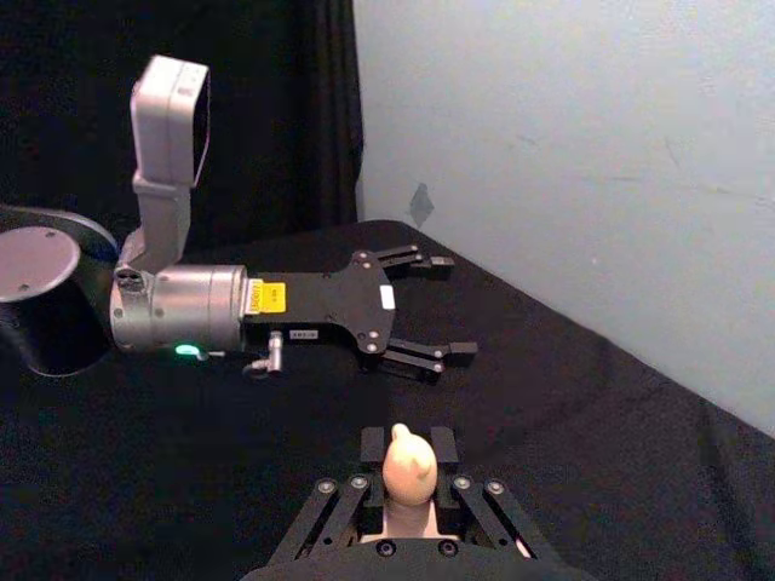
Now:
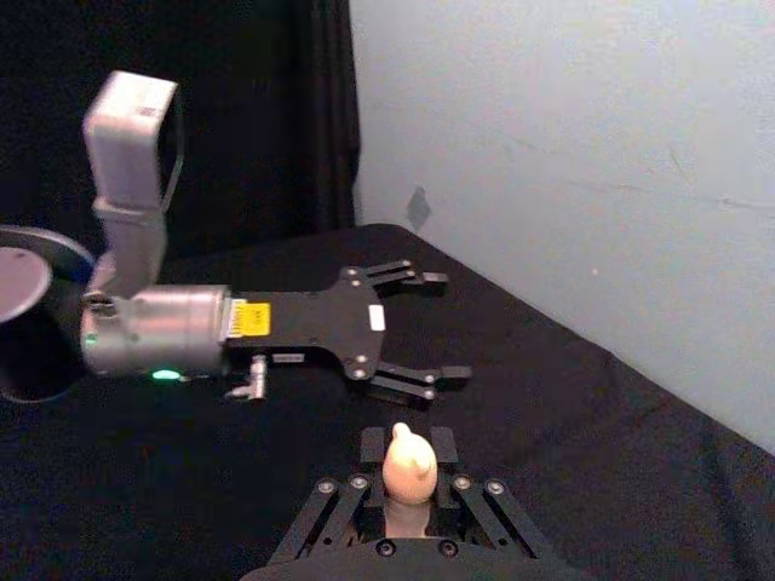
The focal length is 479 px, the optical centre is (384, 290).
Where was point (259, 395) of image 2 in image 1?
[277, 367]
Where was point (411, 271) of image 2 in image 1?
[418, 255]
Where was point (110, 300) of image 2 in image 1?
[138, 275]
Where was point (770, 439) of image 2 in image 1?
[763, 418]
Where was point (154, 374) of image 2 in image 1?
[176, 349]
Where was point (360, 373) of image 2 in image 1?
[373, 347]
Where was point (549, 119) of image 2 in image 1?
[548, 114]
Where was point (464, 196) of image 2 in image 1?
[466, 191]
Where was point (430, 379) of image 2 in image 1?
[438, 354]
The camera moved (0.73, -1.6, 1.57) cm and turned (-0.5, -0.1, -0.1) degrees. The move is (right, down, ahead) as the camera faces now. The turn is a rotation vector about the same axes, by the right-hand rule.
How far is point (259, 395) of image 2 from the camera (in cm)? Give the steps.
Same point in image 1: (277, 367)
Lens distortion: small
Corrected for the turn = (277, 367) rotated by (0.5, 0.1, 0.1) degrees = (278, 363)
Parallax in y = 363 - 395 = -32 px
Pixels from centre = 363 - 290 = 73 px
Depth = (focal length * move down - pixels from centre * move ahead) / parallax = (479 * (-1.6) - 73 * 1.57) / (-32) = (-766.4 - 114.61) / (-32) = -881.01 / (-32) = 27.5 cm
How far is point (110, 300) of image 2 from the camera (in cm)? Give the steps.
Same point in image 1: (138, 275)
Lens distortion: small
Corrected for the turn = (138, 275) rotated by (0.5, 0.1, 0.1) degrees = (139, 270)
Parallax in y = 270 - 300 = -30 px
Pixels from centre = 270 - 290 = -20 px
Depth = (focal length * move down - pixels from centre * move ahead) / parallax = (479 * (-1.6) - (-20) * 1.57) / (-30) = (-766.4 - (-31.4)) / (-30) = -735 / (-30) = 24.5 cm
